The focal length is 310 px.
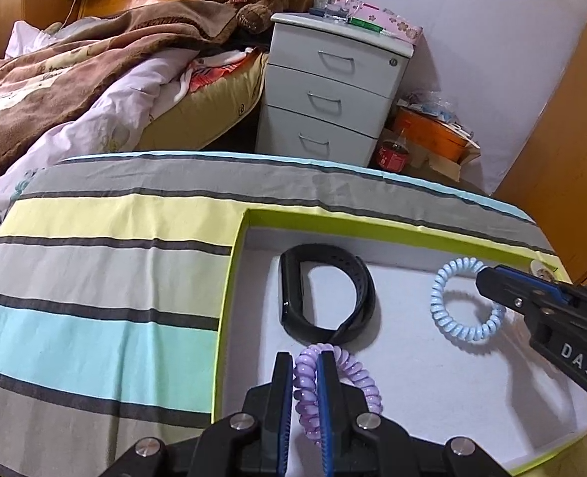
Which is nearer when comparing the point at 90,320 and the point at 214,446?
the point at 214,446

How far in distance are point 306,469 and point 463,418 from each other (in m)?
0.10

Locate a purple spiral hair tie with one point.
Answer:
[358, 383]

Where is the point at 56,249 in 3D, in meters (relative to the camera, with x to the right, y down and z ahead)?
(-0.162, 0.001, 0.165)

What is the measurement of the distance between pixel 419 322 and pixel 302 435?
0.10 metres

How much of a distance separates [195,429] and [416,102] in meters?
1.27

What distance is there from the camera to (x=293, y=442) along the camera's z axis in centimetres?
11.5

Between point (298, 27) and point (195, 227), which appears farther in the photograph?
point (298, 27)

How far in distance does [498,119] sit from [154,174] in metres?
1.36

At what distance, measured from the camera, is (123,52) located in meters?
0.55

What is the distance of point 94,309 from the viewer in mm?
143

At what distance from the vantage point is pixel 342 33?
0.69 metres

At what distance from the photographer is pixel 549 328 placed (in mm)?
94

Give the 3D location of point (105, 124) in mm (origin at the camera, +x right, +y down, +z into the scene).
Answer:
(-299, -194, 404)

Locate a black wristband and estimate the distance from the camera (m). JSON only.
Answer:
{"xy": [333, 298], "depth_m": 0.176}

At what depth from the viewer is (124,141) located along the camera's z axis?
1.475ft

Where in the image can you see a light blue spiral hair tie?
[453,328]

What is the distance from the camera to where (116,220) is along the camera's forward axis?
0.623 feet

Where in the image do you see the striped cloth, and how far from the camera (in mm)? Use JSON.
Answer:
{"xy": [83, 328], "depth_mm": 134}

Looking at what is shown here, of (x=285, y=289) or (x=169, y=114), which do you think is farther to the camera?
(x=169, y=114)

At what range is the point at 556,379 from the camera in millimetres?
158
